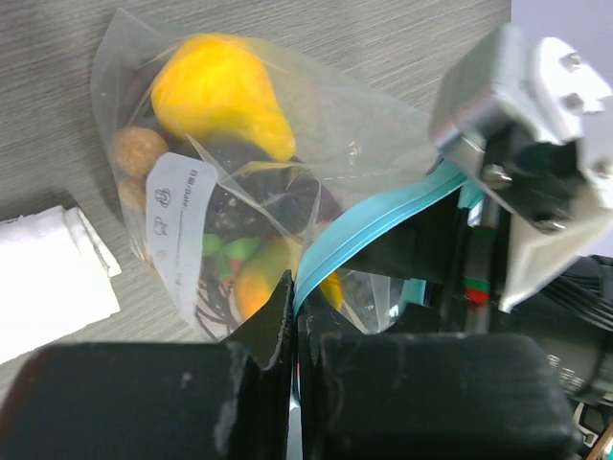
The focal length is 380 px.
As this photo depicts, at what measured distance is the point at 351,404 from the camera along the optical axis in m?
0.03

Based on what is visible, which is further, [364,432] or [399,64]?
[399,64]

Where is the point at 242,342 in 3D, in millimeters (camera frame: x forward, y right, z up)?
(80, -14, -24)

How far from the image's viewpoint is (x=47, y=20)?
239mm

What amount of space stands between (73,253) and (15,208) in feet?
0.21

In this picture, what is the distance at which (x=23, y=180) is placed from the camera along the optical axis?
0.26m

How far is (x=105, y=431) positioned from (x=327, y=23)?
1.278 feet

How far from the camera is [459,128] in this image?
9.5 centimetres

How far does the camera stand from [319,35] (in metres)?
0.35

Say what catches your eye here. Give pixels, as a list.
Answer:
- yellow pear-like fruit (219, 91)

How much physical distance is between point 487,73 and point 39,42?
0.903 feet

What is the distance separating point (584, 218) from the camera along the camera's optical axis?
0.10m

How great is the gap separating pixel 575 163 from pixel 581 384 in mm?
101

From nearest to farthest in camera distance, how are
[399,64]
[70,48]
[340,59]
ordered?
1. [70,48]
2. [340,59]
3. [399,64]

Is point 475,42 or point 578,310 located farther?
point 475,42

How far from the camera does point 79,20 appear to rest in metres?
0.25

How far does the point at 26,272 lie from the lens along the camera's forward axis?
0.23 metres

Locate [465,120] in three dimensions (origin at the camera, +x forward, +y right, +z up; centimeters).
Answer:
(9.3, 3.9, 2.8)
